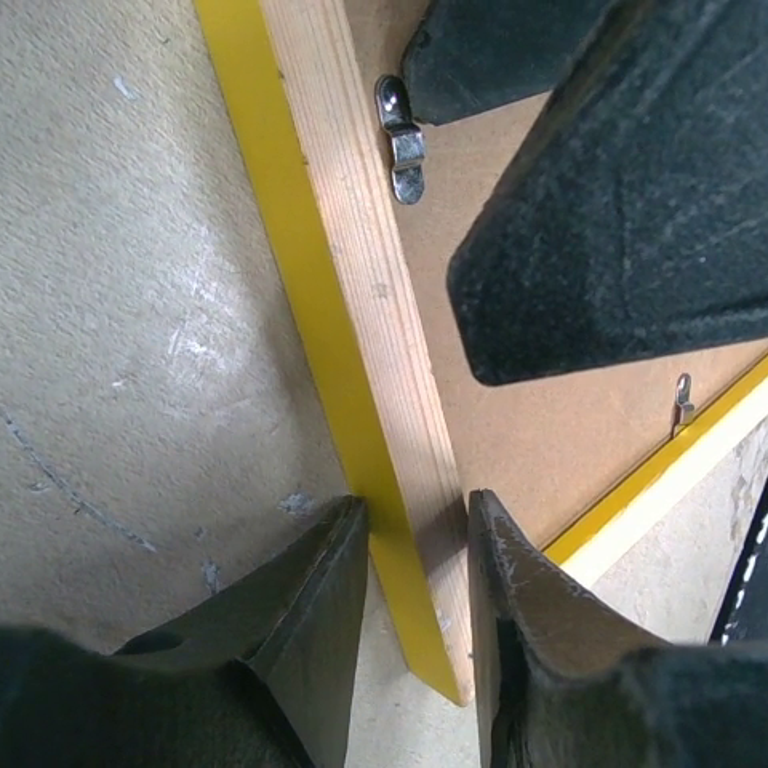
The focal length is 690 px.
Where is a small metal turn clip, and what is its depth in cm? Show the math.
Position in the image: (391, 92)
Endpoints: (390, 76), (415, 202)
Apparent span = √((415 − 390)² + (202 − 76)²) = 128 px
Actual span ≈ 2.4 cm
Depth = focal length × actual span / apparent span = 690 × 2.4 / 128 = 12.9 cm
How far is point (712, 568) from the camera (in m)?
0.29
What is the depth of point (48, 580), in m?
0.11
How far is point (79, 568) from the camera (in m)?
0.11
